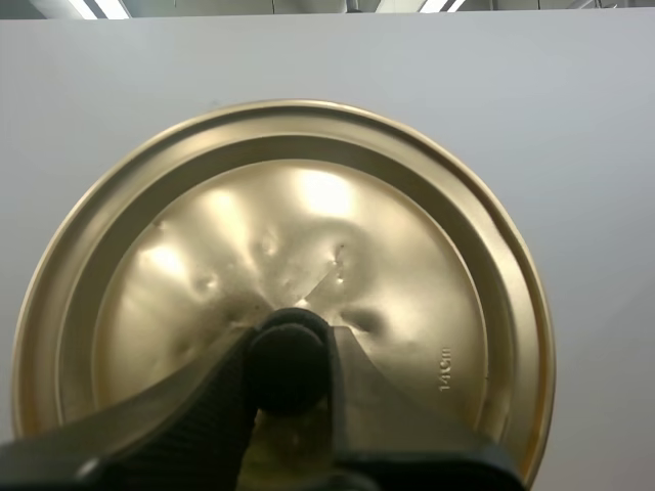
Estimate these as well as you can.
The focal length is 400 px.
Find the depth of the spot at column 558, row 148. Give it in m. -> approximately 0.445m
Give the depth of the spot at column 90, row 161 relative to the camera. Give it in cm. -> approximately 37.8cm
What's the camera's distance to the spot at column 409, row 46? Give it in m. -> approximately 0.409m
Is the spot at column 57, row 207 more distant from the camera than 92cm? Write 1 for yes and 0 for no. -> 0
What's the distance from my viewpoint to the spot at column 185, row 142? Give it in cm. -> approximately 15.4cm
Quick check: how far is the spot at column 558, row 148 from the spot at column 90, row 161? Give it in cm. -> approximately 49.1cm
